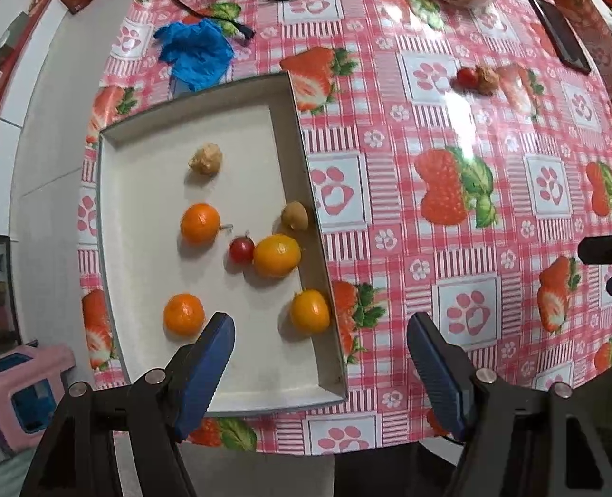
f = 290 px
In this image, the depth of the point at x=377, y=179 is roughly 0.246 metres.
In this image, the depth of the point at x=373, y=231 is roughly 0.245 metres.
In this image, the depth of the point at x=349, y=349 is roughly 0.243 metres.
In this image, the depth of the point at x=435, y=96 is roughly 0.246 metres.
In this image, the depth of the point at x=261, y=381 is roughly 0.246 metres.
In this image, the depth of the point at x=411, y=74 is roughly 0.249 metres.
